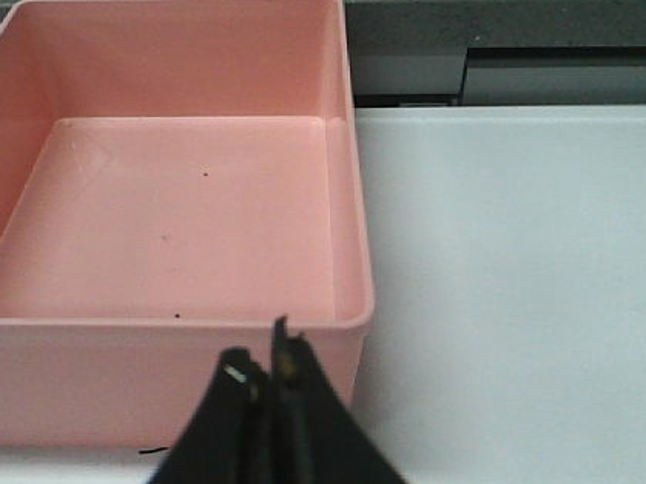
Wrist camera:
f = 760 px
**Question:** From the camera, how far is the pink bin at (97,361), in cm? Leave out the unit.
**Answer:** 32.2

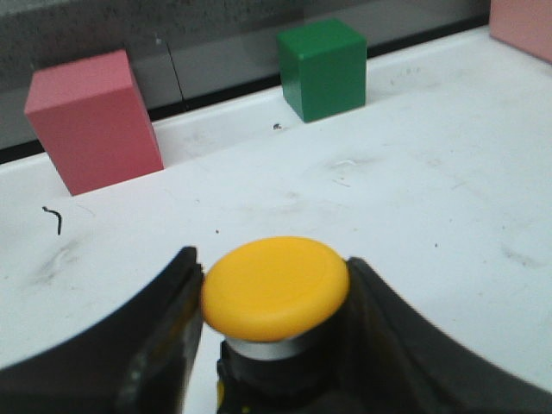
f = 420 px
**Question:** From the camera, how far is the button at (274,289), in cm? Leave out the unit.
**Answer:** 10.0

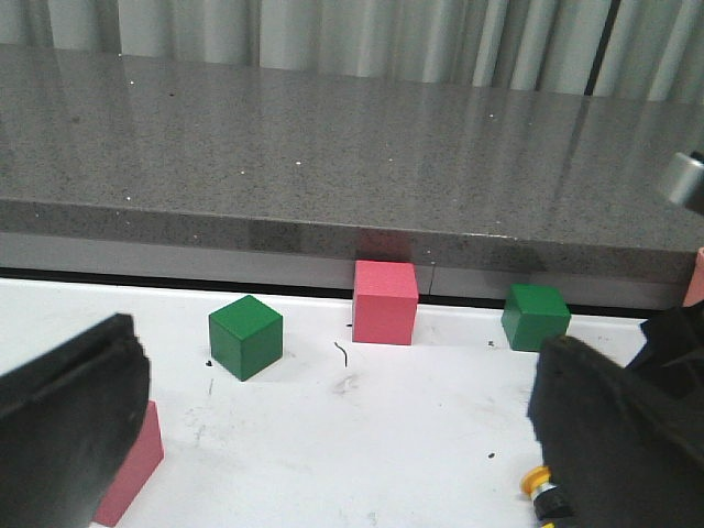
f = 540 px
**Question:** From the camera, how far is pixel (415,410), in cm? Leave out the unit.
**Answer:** 46.7

